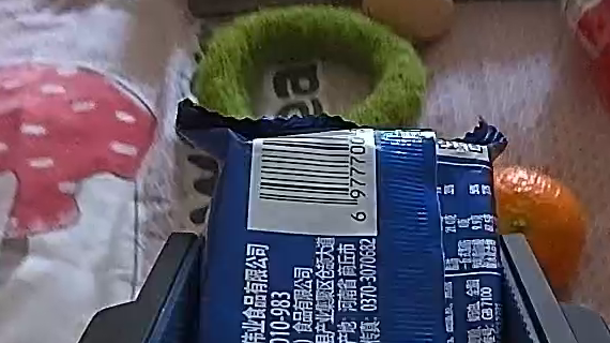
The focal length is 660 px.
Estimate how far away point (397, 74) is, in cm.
21.0
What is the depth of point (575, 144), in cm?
21.3
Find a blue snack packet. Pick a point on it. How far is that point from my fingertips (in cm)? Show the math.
Where the fingertips would meet: pixel (352, 250), depth ≈ 13.1 cm
Blue snack packet: pixel (349, 293), depth ≈ 10.1 cm
Forward = object depth - fingertip depth = 10.1 - 13.1 = -3.0 cm
Right of the fingertips ≈ 0.0 cm
Down from the fingertips ≈ -0.1 cm
Distance = sqrt(forward^2 + right^2 + down^2) = sqrt((-3.0)^2 + 0.0^2 + (-0.1)^2) = 3.0 cm
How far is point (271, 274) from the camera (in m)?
0.10
